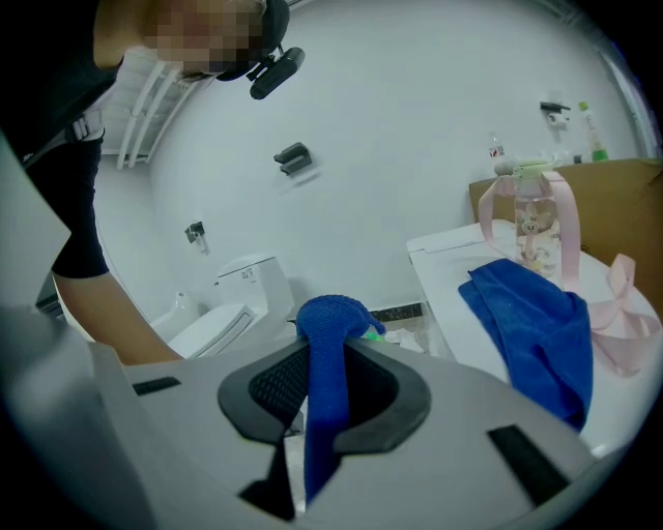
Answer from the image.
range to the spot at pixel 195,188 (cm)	109.6
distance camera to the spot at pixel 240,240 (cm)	107.6
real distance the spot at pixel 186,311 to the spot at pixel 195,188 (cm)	124.3
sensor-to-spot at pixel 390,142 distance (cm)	63.6
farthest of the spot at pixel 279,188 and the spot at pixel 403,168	spot at pixel 279,188
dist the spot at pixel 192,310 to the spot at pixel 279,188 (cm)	163.8
